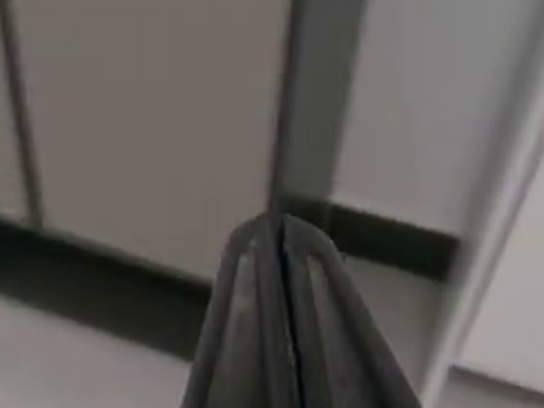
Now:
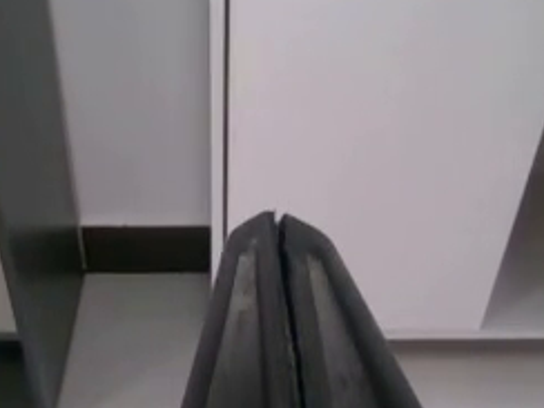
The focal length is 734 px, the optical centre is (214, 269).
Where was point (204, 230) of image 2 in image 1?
[449, 240]
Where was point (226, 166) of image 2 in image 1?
[519, 200]
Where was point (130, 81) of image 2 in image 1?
[428, 73]
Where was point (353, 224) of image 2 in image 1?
out of view
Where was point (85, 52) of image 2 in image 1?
[392, 35]
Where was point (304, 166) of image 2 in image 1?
out of view
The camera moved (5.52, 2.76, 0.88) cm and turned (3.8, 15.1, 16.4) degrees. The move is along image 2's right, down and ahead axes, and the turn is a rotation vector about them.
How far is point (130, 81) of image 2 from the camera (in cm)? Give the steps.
Match in image 1: (428, 73)
Lens distortion: small
Corrected for the turn = (428, 73) rotated by (-3.8, -15.1, -16.4) degrees = (176, 106)
Shift in x = 176 - 130 = 46 px
Pixels from centre = 176 - 214 = -38 px
Depth = (focal length * move right - pixels from centre * move ahead) / shift = (734 * 5.52 - (-38) * 0.88) / 46 = (4051.68 - (-33.44)) / 46 = 4085.12 / 46 = 88.8 cm
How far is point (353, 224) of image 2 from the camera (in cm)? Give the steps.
Match in image 1: out of view, so can't triangulate
Estimated depth: about 65.9 cm
